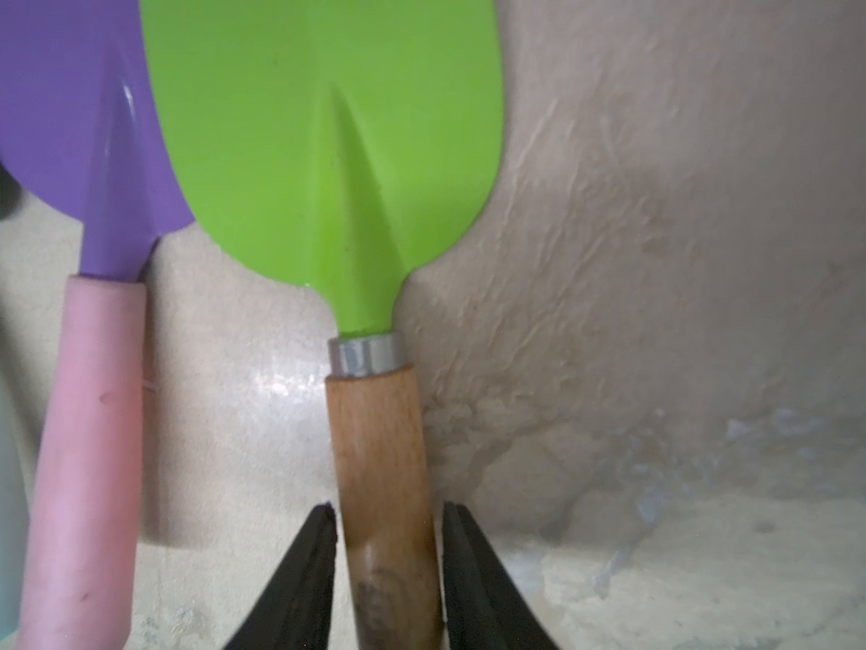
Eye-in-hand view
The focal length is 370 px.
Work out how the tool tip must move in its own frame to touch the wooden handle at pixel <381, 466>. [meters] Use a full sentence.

In the end effector's own frame, reaching the wooden handle at pixel <381, 466> takes a move of 0.002 m to the left, 0.025 m up and 0.004 m back.

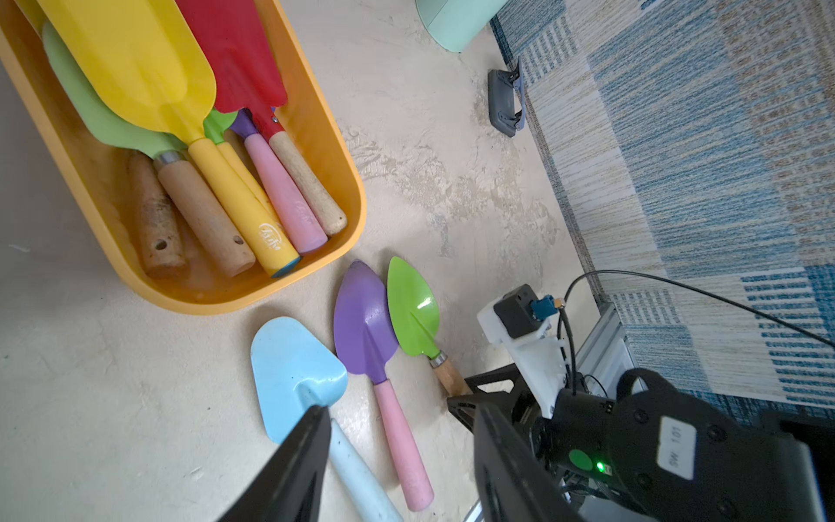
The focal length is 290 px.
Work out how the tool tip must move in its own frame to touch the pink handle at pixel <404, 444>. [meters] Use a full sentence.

In the end effector's own frame, reaching the pink handle at pixel <404, 444> takes a move of 0.001 m to the right, 0.176 m down and 0.101 m forward.

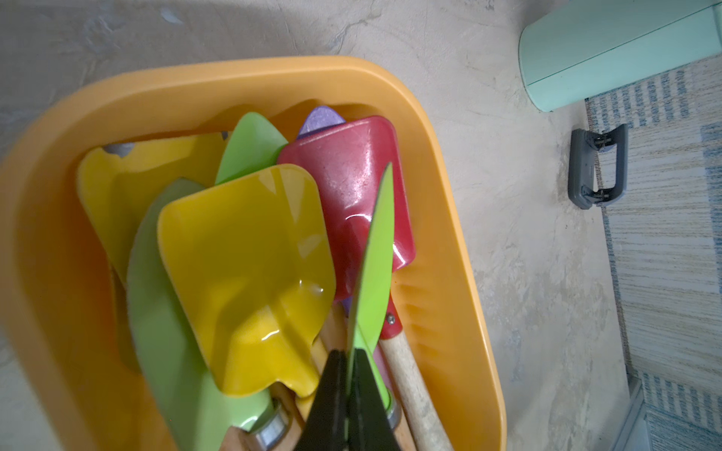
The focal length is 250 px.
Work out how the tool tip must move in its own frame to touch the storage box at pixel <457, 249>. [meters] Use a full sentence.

In the end effector's own frame, reaching the storage box at pixel <457, 249> takes a move of 0.061 m to the right, 0.010 m up and 0.057 m forward.

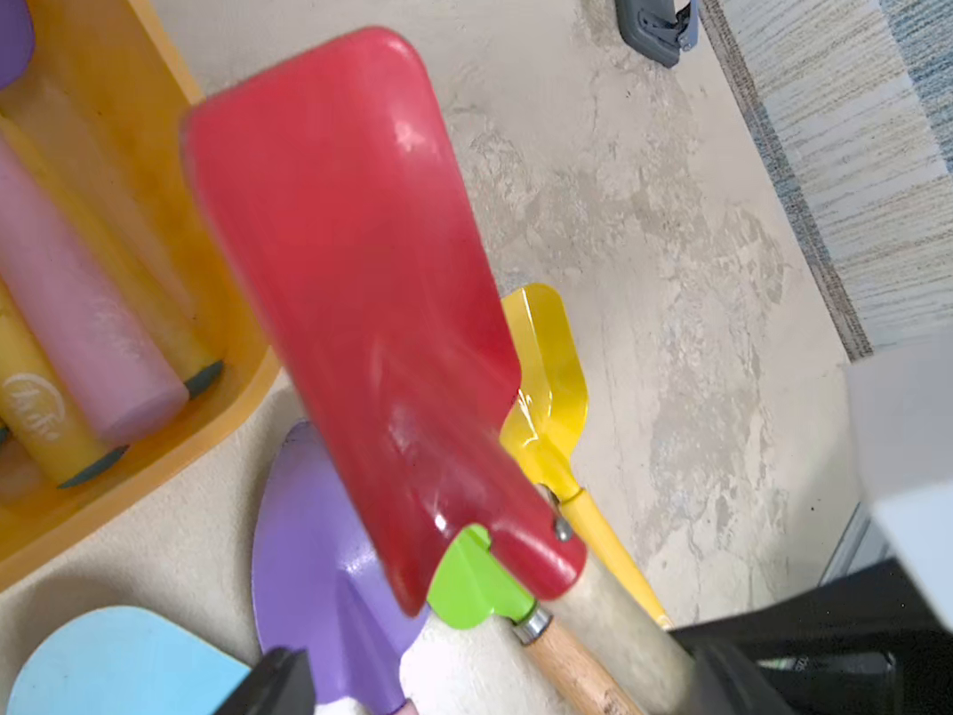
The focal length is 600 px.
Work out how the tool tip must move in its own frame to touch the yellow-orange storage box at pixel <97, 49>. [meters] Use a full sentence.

In the end effector's own frame, reaching the yellow-orange storage box at pixel <97, 49> takes a move of 0.133 m to the left, 0.078 m up and 0.152 m forward.

